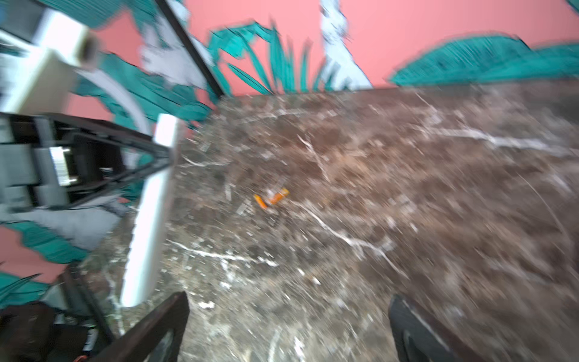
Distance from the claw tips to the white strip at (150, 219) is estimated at 6 inches.
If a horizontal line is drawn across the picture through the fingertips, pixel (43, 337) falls below it.
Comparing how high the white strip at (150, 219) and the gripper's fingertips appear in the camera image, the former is higher.
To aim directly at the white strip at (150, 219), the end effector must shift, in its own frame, down.
